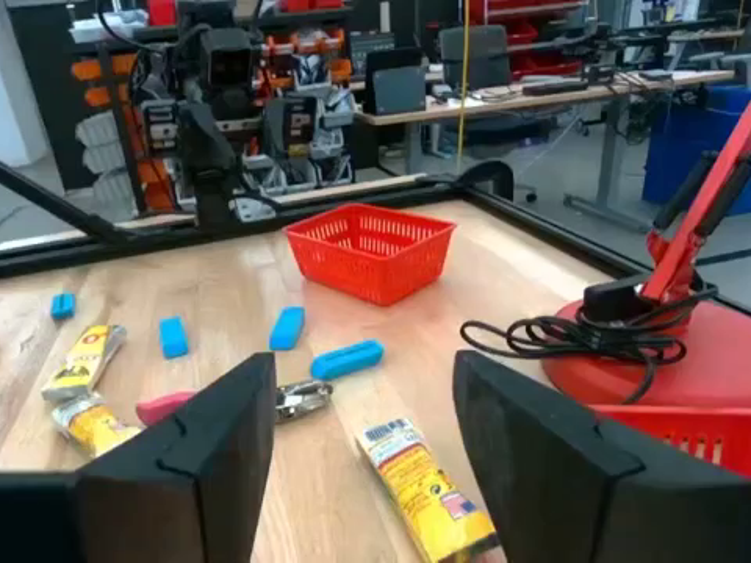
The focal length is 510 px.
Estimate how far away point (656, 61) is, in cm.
272.3
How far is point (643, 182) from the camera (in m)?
3.23
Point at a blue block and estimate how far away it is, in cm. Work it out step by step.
Pixel: (360, 357)
Opposite edges: (312, 372), (382, 348)
Apparent size = √((382 − 312)² + (372 − 348)²) = 74 px
Actual size ≈ 5.7 cm
Distance from the camera = focal length × actual size ÷ apparent size = 510 × 5.7 ÷ 74 = 39.3 cm
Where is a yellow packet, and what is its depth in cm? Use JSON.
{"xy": [74, 380], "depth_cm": 39.3}
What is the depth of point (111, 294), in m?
0.58
